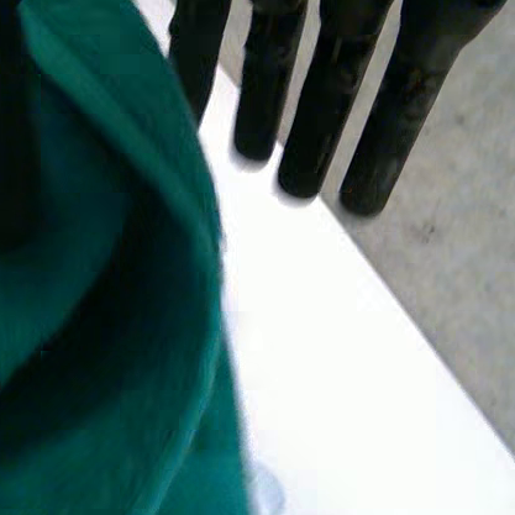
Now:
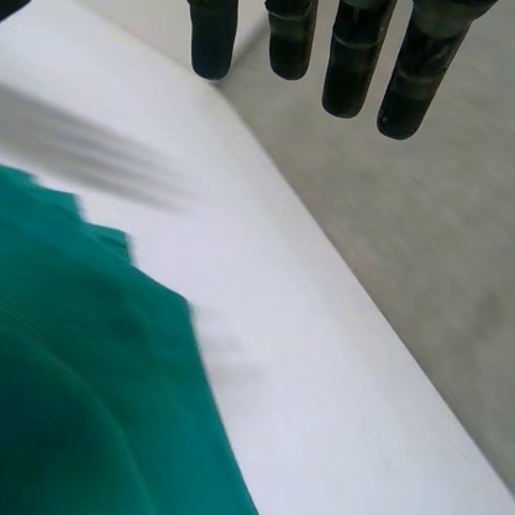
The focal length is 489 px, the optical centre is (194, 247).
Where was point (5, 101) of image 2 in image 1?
out of view
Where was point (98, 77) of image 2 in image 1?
out of view
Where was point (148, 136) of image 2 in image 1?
out of view
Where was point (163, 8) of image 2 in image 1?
out of view
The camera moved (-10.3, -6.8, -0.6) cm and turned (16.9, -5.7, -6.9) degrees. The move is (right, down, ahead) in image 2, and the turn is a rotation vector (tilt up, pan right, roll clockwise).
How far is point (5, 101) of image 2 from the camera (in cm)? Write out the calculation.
In image 1: out of view, so can't triangulate
Depth by eye ≈ 36.4 cm
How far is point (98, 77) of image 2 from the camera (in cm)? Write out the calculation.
In image 1: out of view, so can't triangulate
Depth by eye ≈ 53.1 cm
